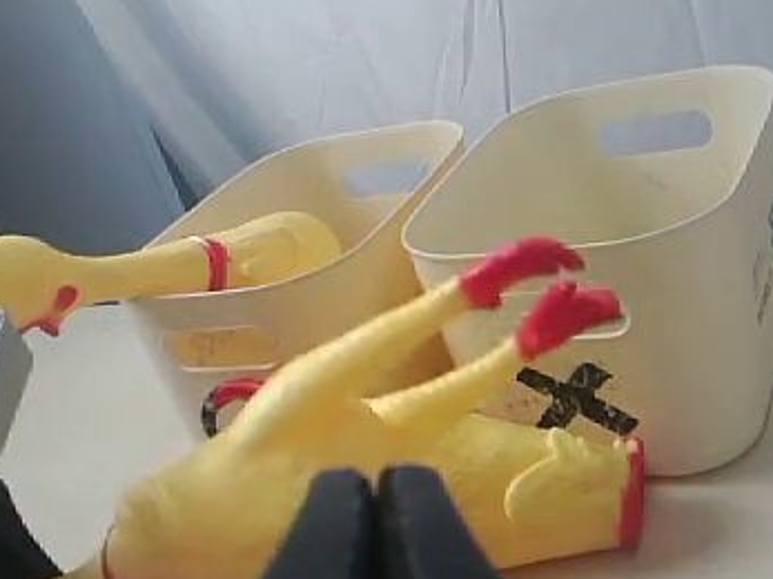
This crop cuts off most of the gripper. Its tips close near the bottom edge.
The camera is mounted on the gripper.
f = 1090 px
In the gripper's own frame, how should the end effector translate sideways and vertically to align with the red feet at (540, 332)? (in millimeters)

The gripper should go 60 mm right and 89 mm down.

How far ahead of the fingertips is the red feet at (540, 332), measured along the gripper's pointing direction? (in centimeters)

25.5 cm more.

